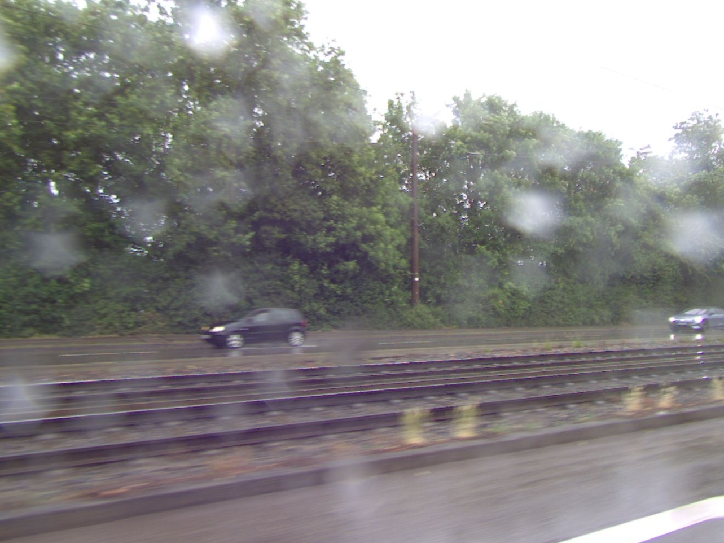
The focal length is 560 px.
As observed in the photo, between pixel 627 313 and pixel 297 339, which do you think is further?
pixel 627 313

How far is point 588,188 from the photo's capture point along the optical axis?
41.7m

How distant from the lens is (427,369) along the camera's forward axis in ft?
35.5

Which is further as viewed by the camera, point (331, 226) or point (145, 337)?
point (331, 226)

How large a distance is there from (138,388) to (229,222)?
59.3 feet

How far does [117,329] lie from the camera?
76.2 ft

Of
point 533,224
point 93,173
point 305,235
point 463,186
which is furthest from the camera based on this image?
point 463,186

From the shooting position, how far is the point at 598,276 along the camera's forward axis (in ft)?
138

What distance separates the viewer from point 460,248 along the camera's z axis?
3809 centimetres

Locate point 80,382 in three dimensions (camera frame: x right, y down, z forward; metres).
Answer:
(-4.60, 1.75, 8.76)

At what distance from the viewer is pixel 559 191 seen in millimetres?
40280

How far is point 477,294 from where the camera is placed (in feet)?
116

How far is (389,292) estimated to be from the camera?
31157 mm

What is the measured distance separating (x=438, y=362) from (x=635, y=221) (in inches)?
1320

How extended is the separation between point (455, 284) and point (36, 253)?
23936 mm

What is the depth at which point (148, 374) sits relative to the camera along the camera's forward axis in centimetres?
935

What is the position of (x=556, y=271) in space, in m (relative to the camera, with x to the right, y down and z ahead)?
(13.35, -0.01, 39.50)

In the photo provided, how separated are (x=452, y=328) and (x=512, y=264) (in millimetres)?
10741

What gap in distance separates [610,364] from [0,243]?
21.9 metres

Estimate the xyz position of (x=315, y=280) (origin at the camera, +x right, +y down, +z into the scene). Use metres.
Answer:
(-2.47, 0.47, 28.73)

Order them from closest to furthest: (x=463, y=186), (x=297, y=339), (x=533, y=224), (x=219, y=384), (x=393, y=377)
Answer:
(x=219, y=384)
(x=393, y=377)
(x=297, y=339)
(x=533, y=224)
(x=463, y=186)

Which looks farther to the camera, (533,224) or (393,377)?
(533,224)

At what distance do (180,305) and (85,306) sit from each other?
3.94m
